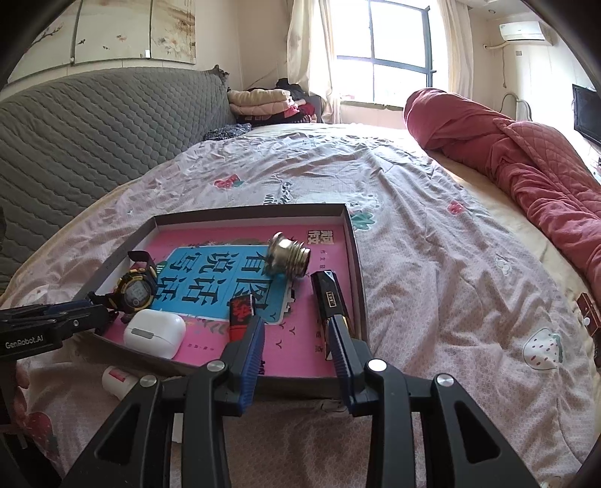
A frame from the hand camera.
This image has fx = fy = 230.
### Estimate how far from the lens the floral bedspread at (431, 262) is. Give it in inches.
About 9.3 inches.

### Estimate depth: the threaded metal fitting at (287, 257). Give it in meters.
About 0.205 meters.

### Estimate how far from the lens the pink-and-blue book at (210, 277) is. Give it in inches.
About 9.1 inches.

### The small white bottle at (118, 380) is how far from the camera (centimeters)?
About 12.3 centimeters.

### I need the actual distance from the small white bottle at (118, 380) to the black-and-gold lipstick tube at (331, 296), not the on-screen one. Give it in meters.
About 0.187 meters.

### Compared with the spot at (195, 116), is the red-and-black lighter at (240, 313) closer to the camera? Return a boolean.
True

